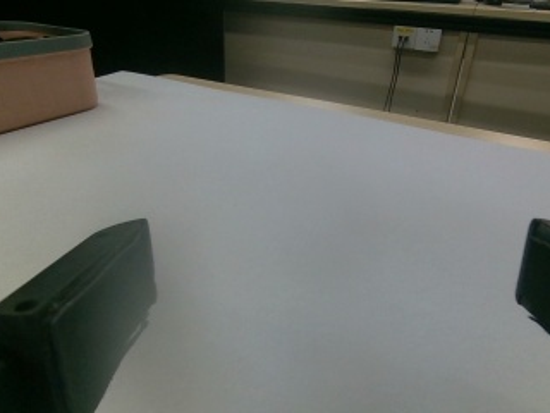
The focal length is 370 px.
depth to the surface at 76,388 = 6cm
distance from camera to the surface at 195,100 = 53cm
sensor-to-surface at 502,320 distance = 19cm
the surface at 76,388 / the surface at 415,246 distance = 22cm
straight-line distance the surface at 208,379 to the surface at 502,320 = 15cm
greater camera distance (the surface at 306,36, the surface at 415,246) = the surface at 306,36
nearest to cam (the surface at 208,379|the surface at 258,45) = the surface at 208,379
